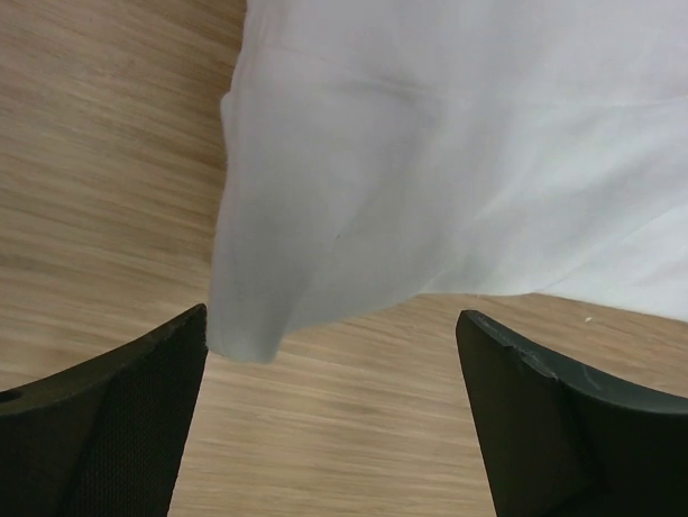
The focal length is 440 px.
Question: Please report the distance between the lens and pixel (664, 198). Answer in metres.
Answer: approximately 0.167 m

Question: Are the camera and pixel (341, 256) separated by more than 0.1 m?
Answer: yes

Question: Can you tell me whether pixel (301, 8) or pixel (579, 310) is closer to the camera?
Answer: pixel (301, 8)

Question: I'm wondering how far pixel (301, 8) is from pixel (664, 198). Answer in metres.
Answer: approximately 0.150 m

